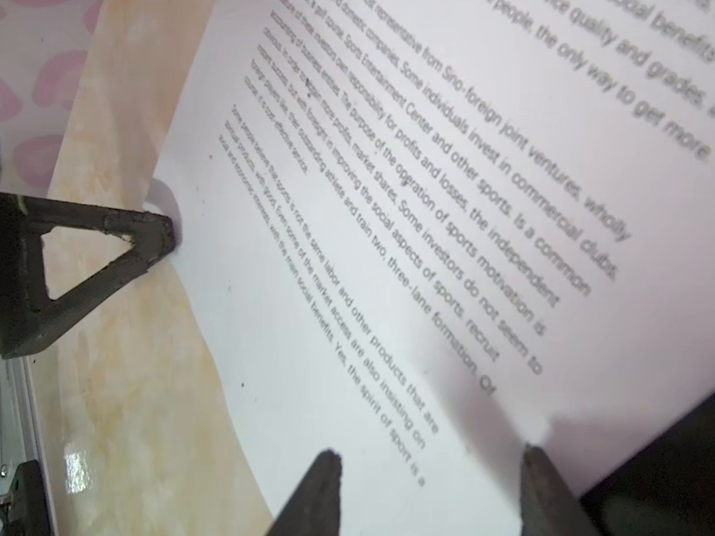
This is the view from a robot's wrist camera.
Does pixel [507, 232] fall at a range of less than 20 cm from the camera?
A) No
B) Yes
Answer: B
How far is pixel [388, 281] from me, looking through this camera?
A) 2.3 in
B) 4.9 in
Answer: B
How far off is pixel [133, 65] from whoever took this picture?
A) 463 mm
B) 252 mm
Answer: B
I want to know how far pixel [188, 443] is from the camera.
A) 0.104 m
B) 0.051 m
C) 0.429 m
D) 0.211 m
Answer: D
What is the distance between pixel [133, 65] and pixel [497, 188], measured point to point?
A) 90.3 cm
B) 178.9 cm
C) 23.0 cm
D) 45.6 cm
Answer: C
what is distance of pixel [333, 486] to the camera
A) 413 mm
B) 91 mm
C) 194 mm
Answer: B
